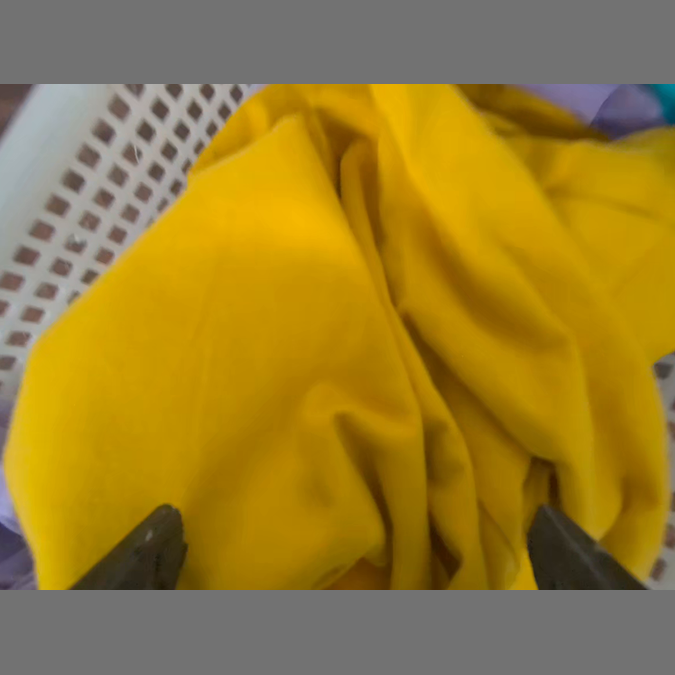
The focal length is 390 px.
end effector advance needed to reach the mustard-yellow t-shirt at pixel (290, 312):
37 mm
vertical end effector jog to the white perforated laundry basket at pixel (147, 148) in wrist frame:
up 66 mm
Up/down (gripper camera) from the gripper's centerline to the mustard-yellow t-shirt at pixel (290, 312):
up
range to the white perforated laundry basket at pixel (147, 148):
165 mm
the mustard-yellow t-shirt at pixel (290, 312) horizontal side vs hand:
left
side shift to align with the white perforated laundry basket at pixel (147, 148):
left 84 mm
